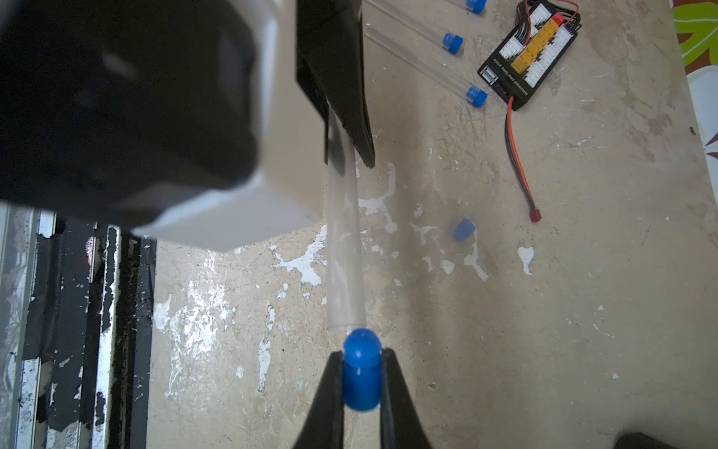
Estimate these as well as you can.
Question: Judging by the image, how wide do you think the blue stopper seen at (362, 345) is (inches)? Answer in a sentence.
Answer: Edge to edge, the blue stopper seen at (362, 345) spans 0.5 inches.

Question: Do you think the blue stopper seen at (362, 345) or the black connector board seen at (509, 85) is closer to the camera? Answer in a sentence.
Answer: In the comparison between the blue stopper seen at (362, 345) and the black connector board seen at (509, 85), the closer to the camera is the blue stopper.

Question: distance camera the test tube seen at (427, 66)
Measure in inches. Answer in a sentence.
Answer: The test tube seen at (427, 66) has a depth from the camera of 11.7 inches.

